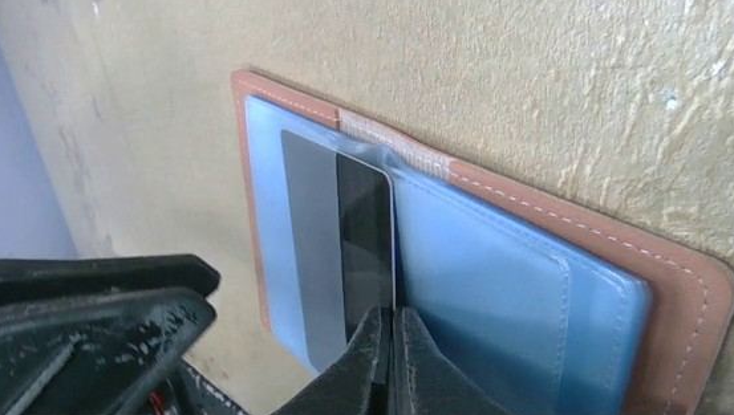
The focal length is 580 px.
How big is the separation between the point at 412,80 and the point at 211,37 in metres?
0.104

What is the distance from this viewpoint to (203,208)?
0.272 meters

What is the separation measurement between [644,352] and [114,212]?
1.351 ft

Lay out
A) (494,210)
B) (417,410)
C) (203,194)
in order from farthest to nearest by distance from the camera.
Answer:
(203,194) → (494,210) → (417,410)

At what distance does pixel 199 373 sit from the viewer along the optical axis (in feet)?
1.262

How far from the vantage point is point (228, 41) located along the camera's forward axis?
19.8cm

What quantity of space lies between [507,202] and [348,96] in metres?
0.057

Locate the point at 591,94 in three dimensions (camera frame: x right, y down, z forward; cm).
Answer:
(3.7, -1.9, 9.5)

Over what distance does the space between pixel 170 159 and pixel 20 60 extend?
0.362 metres

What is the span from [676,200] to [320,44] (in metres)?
0.099

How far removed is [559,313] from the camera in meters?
0.108

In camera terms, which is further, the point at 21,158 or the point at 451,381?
the point at 21,158

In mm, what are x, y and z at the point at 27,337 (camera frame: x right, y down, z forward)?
(-85, 33, 146)

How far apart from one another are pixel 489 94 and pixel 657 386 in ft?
0.206

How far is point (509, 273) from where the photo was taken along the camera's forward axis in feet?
0.382

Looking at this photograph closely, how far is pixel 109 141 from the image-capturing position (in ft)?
1.237

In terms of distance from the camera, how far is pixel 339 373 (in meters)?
0.095

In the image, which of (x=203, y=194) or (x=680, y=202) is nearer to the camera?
(x=680, y=202)

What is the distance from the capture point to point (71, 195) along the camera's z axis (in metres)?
0.583

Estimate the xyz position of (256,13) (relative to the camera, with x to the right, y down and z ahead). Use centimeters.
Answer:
(-3.2, -5.7, 17.7)

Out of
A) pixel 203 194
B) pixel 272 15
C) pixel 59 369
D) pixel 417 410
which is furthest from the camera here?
pixel 203 194

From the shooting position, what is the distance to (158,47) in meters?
0.252

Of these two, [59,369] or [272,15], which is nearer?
[59,369]
